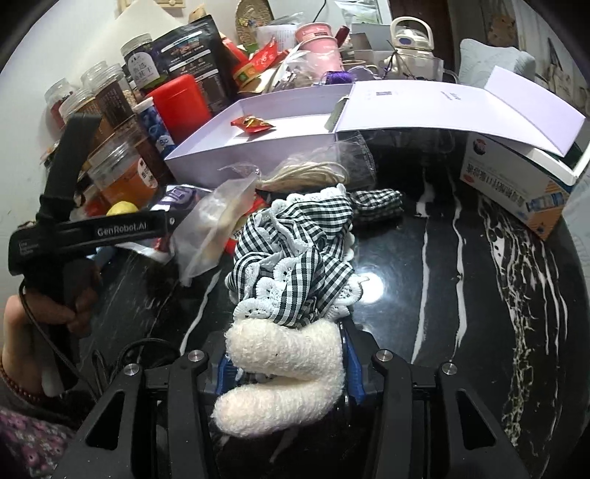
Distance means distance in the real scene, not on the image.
1. What is the direct line distance between the point at (404, 169) and the point at (389, 286)?
Just about 0.142 m.
2. In this image, is the point at (404, 169) over 0.3 m away from the camera?
No.
3. I want to know how far the point at (308, 97) is from the camera.
About 0.325 m.
4. distance camera the point at (266, 282)
It's about 0.101 m away.
5. What's the 3D distance the point at (454, 249) to the point at (355, 179)?
Somewhere around 0.095 m.
6. please estimate depth for the point at (351, 239)
About 0.136 m from the camera.
